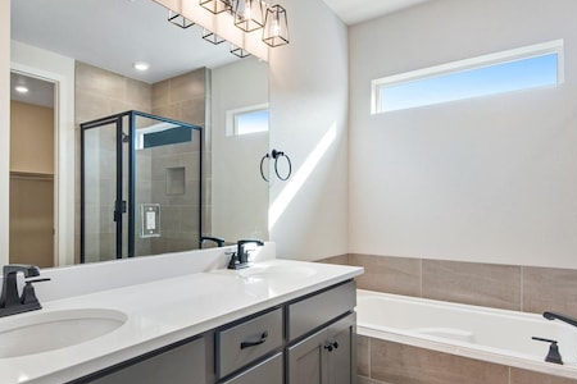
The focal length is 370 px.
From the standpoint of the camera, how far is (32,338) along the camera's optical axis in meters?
0.94

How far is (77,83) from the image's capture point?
128 centimetres

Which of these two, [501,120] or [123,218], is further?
[501,120]

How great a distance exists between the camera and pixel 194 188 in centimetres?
182

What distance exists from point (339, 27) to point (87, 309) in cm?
289

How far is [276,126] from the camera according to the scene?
2371mm

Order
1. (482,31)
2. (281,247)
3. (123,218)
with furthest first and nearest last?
(482,31) > (281,247) > (123,218)

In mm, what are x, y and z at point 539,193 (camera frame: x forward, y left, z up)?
(2621, -1592, -22)

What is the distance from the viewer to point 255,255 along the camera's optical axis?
84.0 inches

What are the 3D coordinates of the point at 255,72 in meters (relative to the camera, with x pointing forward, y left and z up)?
(2.22, 0.21, 0.70)

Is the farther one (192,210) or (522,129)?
(522,129)

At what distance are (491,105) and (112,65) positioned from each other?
2.46 metres

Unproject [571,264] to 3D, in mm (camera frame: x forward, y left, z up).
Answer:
(2522, -1729, -458)

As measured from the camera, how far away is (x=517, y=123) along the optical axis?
2685 millimetres

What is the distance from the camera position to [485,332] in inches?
101

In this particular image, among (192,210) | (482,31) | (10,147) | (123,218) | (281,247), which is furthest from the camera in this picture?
(482,31)

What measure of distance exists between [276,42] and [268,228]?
3.77 ft

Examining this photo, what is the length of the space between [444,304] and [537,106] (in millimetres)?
1436

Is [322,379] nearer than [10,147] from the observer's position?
No

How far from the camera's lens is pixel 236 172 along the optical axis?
209 centimetres

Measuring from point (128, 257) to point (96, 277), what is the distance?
17cm

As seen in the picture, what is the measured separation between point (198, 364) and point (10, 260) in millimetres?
674

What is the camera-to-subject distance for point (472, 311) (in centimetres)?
264
